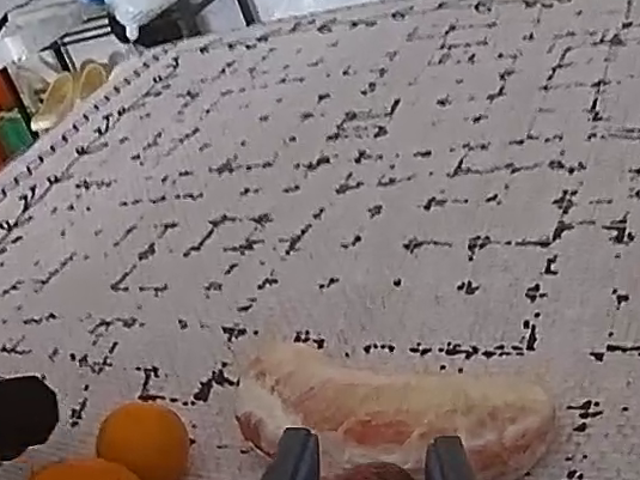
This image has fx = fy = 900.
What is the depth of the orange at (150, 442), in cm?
23.7
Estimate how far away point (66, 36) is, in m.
1.922
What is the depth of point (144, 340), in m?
0.273
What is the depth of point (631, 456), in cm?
19.0
